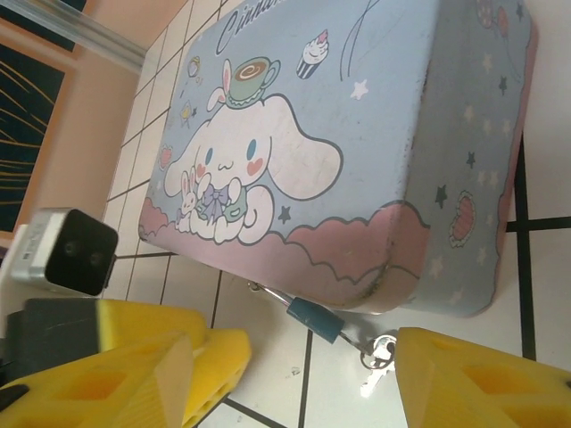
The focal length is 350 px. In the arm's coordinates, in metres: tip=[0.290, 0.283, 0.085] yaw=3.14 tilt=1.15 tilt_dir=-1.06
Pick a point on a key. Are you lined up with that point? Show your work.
Key: pixel (384, 345)
Going straight down, the gripper lands at: (293, 347)
Offset right in the image: about -0.022 m (measured in the arm's xy plane; from this camera angle, the point appears right of the landing spot)
Offset up in the image: about 0.007 m
Image right, in the arm's axes = (cos(yaw), sin(yaw)) = (cos(3.14), sin(3.14)) = (-1.000, 0.002)
Image up, in the arm's axes = (-sin(yaw), cos(yaw)) = (-0.002, -1.000)
Move = offset right * image right + offset up * image up = -0.022 * (-1.000, 0.002) + 0.007 * (-0.002, -1.000) = (0.022, -0.007) m
New position = tip + move = (0.290, 0.283) + (0.022, -0.007) = (0.312, 0.276) m
Distance to move = sqrt(0.022^2 + (-0.007)^2) = 0.023 m
Lined up (within 0.02 m)? 0.023 >= 0.02, so no
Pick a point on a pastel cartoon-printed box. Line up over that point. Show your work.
Pastel cartoon-printed box: pixel (335, 165)
Going straight down, the gripper lands at: (293, 347)
Offset right in the image: about 0.022 m
Offset up in the image: about 0.045 m
Image right, in the arm's axes = (cos(yaw), sin(yaw)) = (cos(3.14), sin(3.14)) = (-1.000, 0.002)
Image up, in the arm's axes = (-sin(yaw), cos(yaw)) = (-0.002, -1.000)
Move = offset right * image right + offset up * image up = 0.022 * (-1.000, 0.002) + 0.045 * (-0.002, -1.000) = (-0.022, -0.045) m
New position = tip + move = (0.290, 0.283) + (-0.022, -0.045) = (0.268, 0.238) m
Distance to move = sqrt((-0.022)^2 + (-0.045)^2) = 0.050 m
Lined up already (within 0.02 m)? 0.050 >= 0.02, so no
